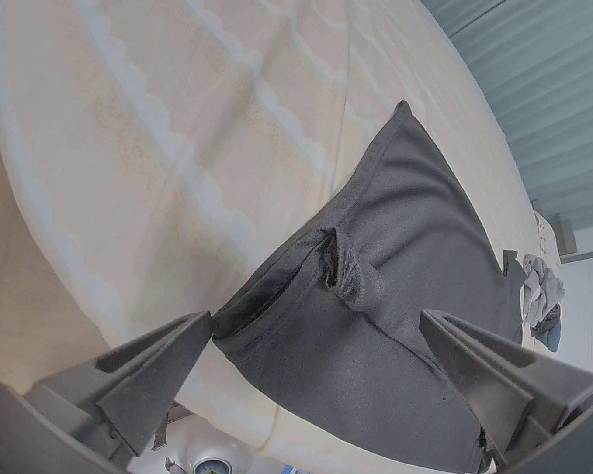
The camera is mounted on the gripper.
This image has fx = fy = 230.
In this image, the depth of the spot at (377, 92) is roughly 211 mm.
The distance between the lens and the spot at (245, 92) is 132 mm.
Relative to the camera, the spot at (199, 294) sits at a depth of 111 mm.
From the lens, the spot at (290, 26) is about 159 mm away.
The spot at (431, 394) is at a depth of 182 mm.
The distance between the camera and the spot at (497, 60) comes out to 746 mm.
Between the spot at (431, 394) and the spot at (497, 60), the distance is 1644 mm.
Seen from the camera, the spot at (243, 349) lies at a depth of 112 mm.
